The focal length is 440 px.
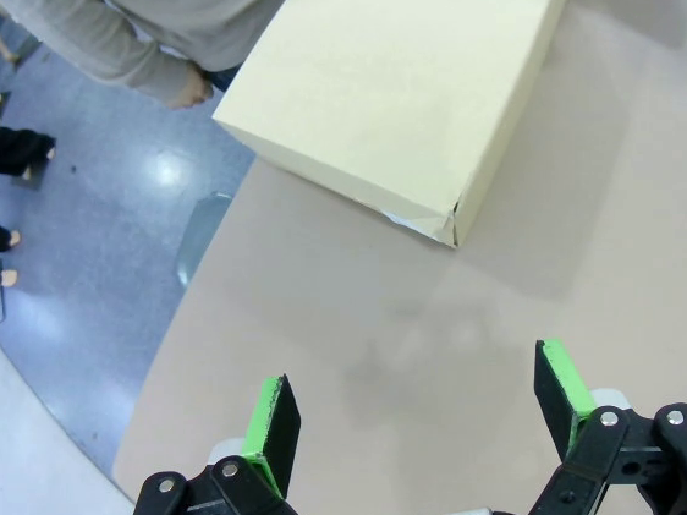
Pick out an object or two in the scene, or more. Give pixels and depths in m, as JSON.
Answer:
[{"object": "box", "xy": [413, 76], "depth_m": 0.306}]

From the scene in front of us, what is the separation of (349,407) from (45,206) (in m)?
2.134

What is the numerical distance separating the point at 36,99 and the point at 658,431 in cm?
292.5

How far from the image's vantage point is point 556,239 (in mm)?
377

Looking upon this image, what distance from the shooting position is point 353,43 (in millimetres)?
323

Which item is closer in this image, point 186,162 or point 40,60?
point 186,162

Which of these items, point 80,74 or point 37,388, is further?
point 80,74

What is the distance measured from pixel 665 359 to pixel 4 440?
8.909 ft

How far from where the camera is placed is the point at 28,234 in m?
1.882

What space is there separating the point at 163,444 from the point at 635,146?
599 mm

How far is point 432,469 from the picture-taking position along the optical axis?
373 millimetres

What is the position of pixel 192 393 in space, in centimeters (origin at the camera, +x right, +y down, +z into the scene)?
(-16.4, 14.7, 44.7)

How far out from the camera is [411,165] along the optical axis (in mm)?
296

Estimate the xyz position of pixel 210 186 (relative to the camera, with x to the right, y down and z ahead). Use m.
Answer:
(-0.490, -0.262, 1.576)

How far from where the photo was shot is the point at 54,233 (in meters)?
1.814

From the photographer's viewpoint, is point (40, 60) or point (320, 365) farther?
point (40, 60)

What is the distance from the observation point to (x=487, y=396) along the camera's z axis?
1.219 ft

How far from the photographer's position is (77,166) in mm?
1829
